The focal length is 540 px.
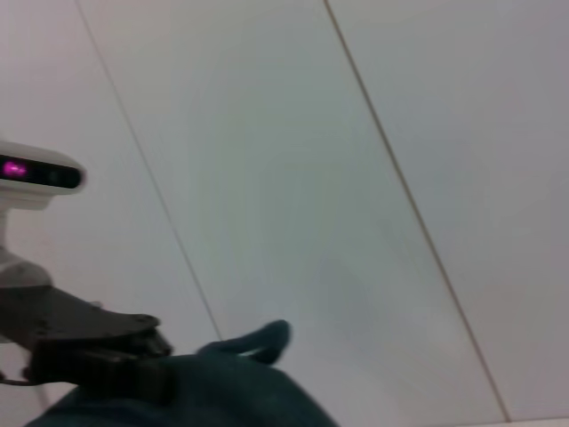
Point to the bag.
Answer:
(223, 383)

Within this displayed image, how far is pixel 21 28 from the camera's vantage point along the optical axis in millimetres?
946

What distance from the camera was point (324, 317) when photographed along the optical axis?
64.7cm

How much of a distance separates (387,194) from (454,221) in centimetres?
7.5

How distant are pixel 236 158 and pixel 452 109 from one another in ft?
0.949

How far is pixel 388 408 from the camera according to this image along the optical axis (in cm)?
61.7

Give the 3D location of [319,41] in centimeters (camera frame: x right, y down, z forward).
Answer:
(3.0, -18.2, 56.5)

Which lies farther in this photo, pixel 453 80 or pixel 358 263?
pixel 358 263

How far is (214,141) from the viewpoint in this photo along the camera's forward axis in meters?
0.700

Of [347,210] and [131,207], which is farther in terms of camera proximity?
[131,207]

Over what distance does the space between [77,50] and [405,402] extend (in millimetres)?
700

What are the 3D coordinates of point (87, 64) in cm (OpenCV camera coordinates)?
(-31.4, -23.4, 84.1)

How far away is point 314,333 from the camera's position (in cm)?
66.3

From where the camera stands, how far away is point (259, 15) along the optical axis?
1.993 ft

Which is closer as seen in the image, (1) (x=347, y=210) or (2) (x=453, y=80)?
(2) (x=453, y=80)

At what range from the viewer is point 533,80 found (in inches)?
17.49

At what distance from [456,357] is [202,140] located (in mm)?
410

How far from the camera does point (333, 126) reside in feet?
1.895
